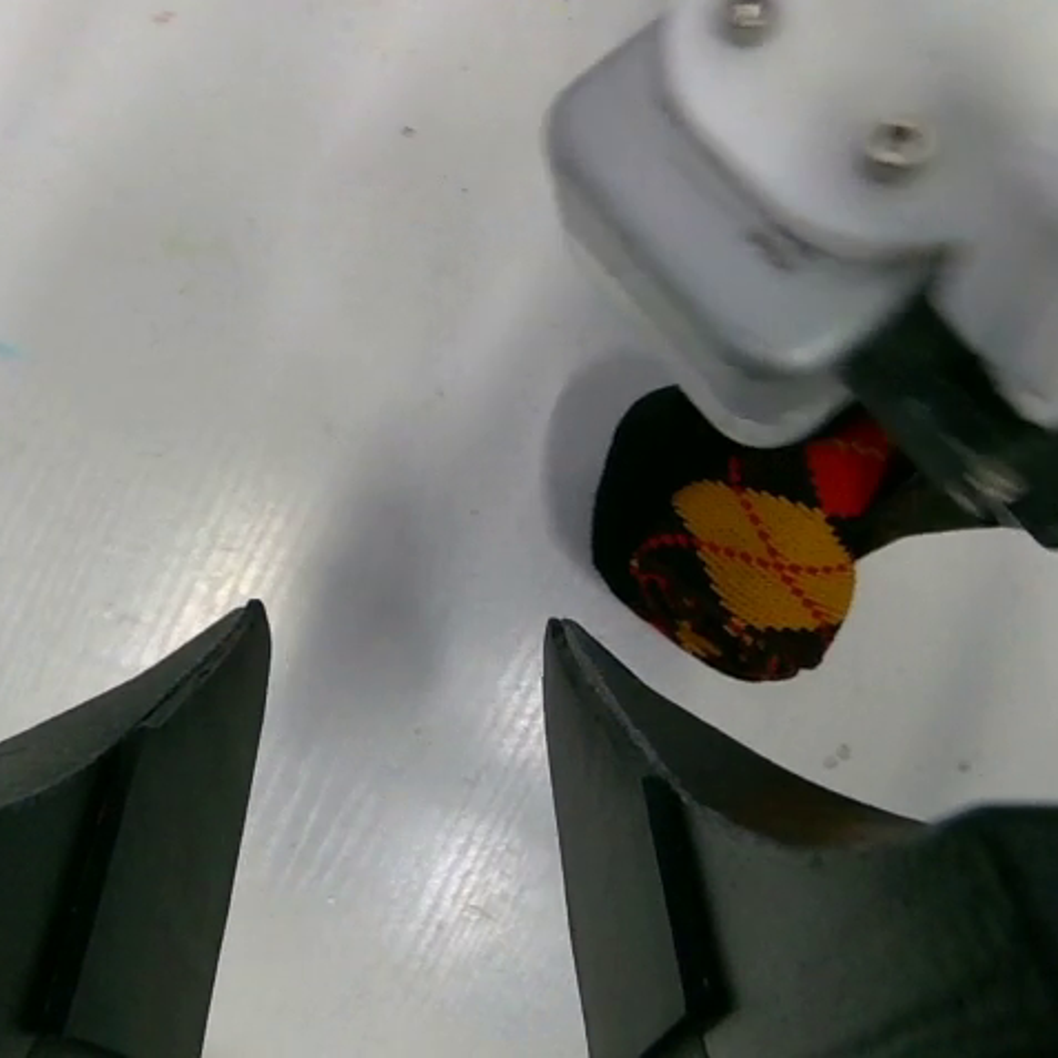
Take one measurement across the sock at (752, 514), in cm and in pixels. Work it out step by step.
True size ~ 7.2 cm
Edge pixels: (635, 407), (851, 605)
Apparent size = sqrt((851 - 635)**2 + (605 - 407)**2) = 293 px
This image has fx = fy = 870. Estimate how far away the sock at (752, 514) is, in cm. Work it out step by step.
Depth = focal length * true size / apparent size = 870 * 7.2 / 293 = 21.4 cm
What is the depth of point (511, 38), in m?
0.250
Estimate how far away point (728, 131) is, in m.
0.080
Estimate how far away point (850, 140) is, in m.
0.078
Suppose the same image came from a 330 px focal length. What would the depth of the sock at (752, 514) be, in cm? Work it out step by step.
Depth = focal length * true size / apparent size = 330 * 7.2 / 293 = 8.1 cm
